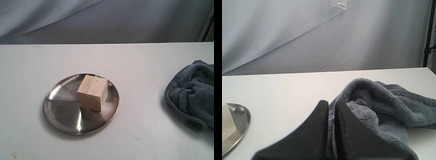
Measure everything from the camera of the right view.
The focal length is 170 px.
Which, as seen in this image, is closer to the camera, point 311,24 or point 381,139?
point 381,139

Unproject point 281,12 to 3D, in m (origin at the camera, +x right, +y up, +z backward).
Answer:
(-0.298, 0.425, -1.058)

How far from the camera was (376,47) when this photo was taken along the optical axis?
111.3cm

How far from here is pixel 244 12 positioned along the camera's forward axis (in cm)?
107.4

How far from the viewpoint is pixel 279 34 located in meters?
1.13

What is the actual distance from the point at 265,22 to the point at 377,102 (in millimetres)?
984

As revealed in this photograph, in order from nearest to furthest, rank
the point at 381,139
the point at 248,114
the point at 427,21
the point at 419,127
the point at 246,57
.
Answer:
the point at 381,139, the point at 419,127, the point at 248,114, the point at 427,21, the point at 246,57

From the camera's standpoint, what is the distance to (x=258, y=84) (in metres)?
0.67

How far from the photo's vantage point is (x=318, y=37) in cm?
111.9

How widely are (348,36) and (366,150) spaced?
109.1 centimetres

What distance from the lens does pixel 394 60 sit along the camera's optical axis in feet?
3.72

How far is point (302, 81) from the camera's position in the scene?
657 mm

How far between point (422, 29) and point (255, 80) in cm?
98.7

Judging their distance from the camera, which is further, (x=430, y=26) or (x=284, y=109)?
(x=430, y=26)

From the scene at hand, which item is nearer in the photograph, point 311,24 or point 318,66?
point 311,24

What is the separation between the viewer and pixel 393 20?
1031 millimetres

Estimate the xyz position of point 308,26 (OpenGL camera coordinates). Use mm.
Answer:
(-131, 348, -1086)

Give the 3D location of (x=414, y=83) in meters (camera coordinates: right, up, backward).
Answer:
(0.284, -0.012, -0.568)

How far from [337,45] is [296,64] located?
0.32 metres

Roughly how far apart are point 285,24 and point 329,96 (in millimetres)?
743

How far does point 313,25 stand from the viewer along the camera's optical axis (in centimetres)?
108.3

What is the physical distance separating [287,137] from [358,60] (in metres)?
1.12

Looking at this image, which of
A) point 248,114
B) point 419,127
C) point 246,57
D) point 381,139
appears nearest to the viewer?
point 381,139
